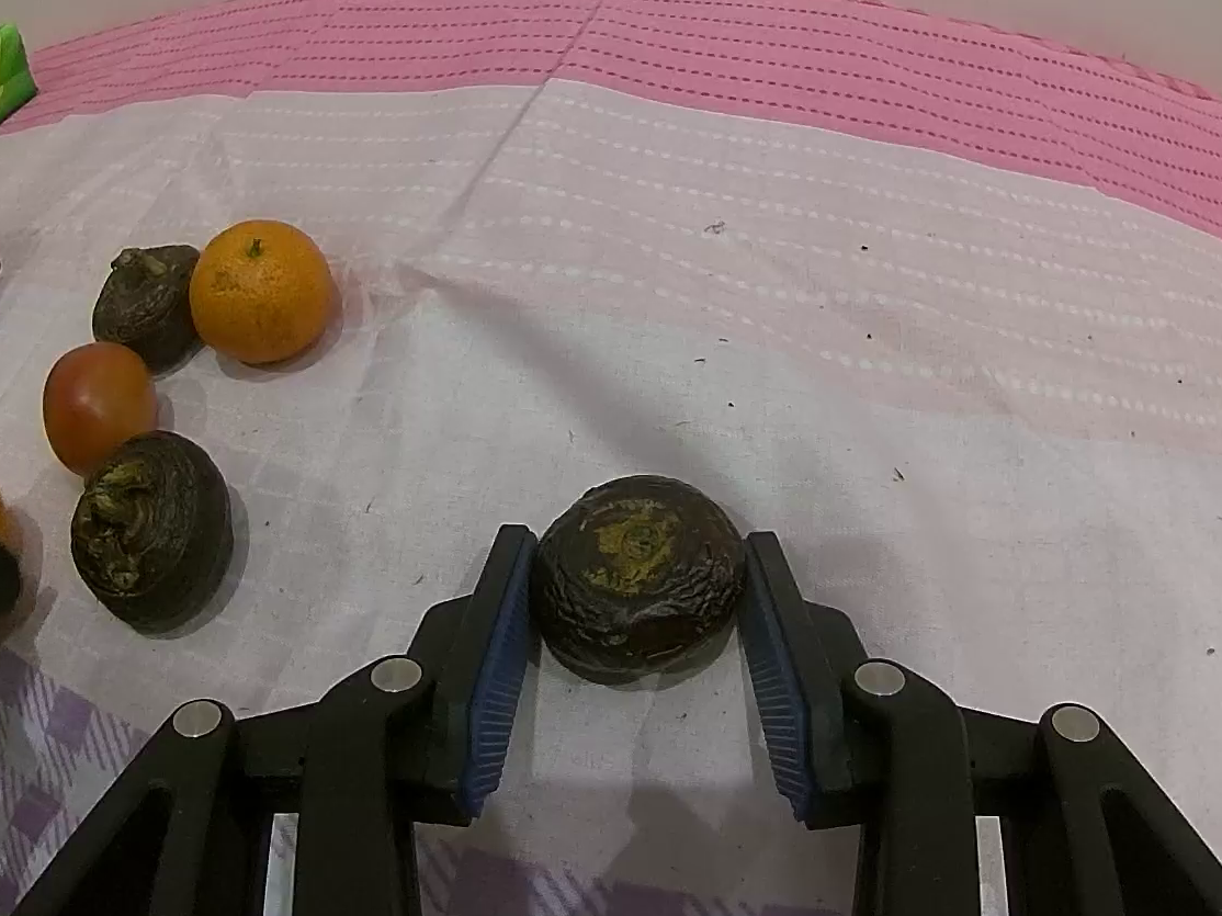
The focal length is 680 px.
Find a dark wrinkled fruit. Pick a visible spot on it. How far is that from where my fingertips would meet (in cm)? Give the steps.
Where the fingertips would meet: at (636, 561), depth ~ 12.9 cm
Dark wrinkled fruit: at (640, 569), depth ~ 10.2 cm
Forward = object depth - fingertip depth = 10.2 - 12.9 = -2.7 cm
Right of the fingertips ~ 0.0 cm
Down from the fingertips ~ -0.6 cm
Total distance = sqrt(forward**2 + right**2 + down**2) = sqrt((-2.7)**2 + 0.0**2 + (-0.6)**2) = 2.8 cm
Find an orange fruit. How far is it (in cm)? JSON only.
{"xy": [261, 282], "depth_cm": 14.0}
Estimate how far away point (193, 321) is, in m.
0.15
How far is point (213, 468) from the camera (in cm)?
12.0
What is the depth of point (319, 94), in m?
0.25
